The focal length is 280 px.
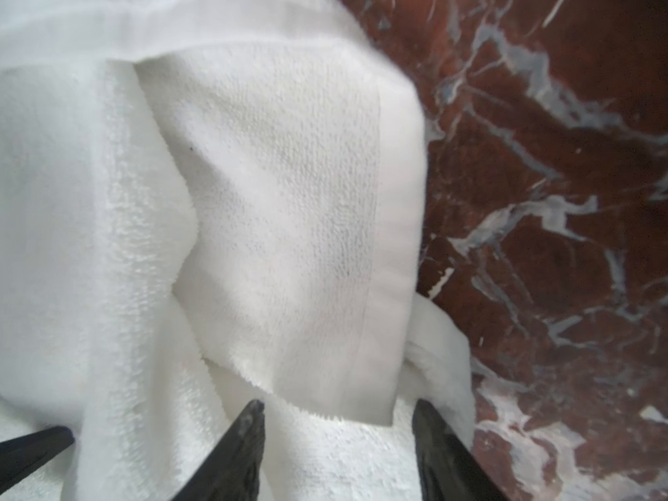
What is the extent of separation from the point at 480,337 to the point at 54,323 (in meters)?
0.173

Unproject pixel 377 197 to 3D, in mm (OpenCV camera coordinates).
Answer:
(14, -16, 92)

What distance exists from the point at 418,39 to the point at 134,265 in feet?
0.372

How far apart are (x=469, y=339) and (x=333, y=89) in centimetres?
9.4

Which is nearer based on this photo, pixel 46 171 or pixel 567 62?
pixel 567 62

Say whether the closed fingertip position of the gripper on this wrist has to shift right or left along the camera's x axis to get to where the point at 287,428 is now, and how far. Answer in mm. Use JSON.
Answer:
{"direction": "left", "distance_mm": 18}

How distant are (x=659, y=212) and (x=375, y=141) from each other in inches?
3.36

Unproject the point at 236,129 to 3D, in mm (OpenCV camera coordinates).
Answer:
(-32, -37, 94)

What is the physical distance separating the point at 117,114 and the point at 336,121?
0.069m

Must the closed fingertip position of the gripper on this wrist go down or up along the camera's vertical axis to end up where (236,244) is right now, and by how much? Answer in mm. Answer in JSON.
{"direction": "up", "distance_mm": 53}

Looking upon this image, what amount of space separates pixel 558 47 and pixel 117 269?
0.146m

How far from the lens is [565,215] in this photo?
88 millimetres

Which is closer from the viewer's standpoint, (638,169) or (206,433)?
(638,169)

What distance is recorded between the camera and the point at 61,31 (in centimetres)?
8.7

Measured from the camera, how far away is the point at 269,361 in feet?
0.356

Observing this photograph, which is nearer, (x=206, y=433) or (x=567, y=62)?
(x=567, y=62)

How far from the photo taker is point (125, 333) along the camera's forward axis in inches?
3.58

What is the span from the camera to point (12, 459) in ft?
0.418

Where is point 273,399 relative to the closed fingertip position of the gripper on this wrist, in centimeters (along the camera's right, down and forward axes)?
(-2.3, 0.4, 1.8)

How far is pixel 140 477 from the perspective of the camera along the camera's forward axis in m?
0.092

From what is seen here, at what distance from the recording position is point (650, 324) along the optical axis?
8.8 cm

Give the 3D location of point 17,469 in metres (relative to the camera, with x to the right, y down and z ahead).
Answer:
(-0.148, 0.096, 0.131)

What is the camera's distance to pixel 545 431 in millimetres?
103

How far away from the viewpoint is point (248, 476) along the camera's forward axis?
79mm

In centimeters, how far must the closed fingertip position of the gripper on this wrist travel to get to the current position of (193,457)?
5.5
